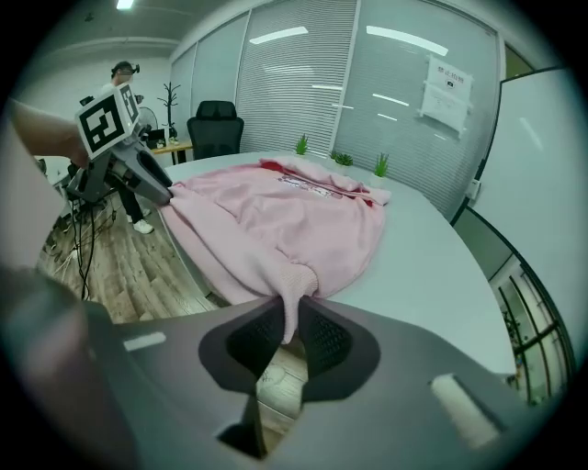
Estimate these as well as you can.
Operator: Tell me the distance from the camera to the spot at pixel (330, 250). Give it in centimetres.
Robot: 15.0 cm
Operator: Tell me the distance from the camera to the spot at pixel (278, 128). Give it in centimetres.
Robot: 105.2 cm
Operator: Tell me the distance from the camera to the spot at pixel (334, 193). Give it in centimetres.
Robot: 33.2 cm
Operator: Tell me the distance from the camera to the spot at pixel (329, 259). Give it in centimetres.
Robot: 13.7 cm
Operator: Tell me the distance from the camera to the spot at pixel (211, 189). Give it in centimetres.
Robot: 21.6 cm
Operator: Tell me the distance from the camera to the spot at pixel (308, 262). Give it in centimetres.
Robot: 13.1 cm
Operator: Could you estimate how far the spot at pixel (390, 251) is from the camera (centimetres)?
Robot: 18.4 cm
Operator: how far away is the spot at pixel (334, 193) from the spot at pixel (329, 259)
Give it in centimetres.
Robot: 23.9 cm
